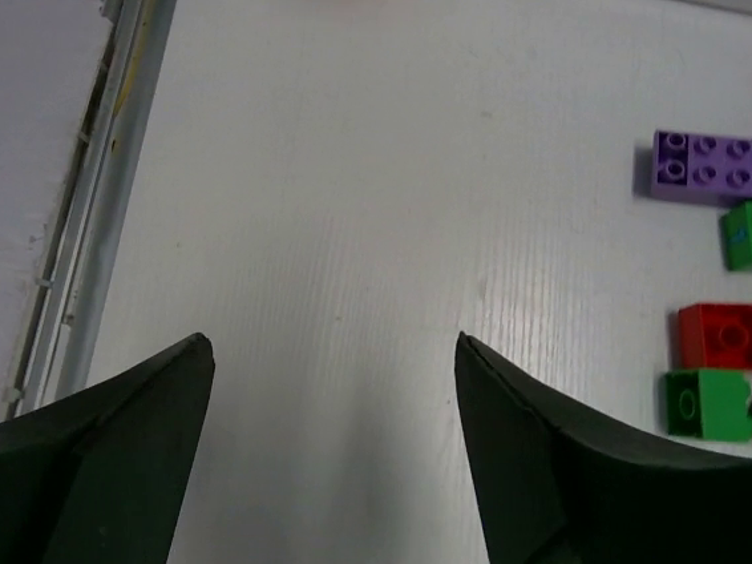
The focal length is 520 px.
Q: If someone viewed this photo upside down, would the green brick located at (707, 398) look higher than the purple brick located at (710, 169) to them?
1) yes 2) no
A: 1) yes
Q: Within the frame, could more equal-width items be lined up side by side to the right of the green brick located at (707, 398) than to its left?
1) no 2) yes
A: 1) no
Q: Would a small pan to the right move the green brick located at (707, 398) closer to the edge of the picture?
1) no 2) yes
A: 1) no
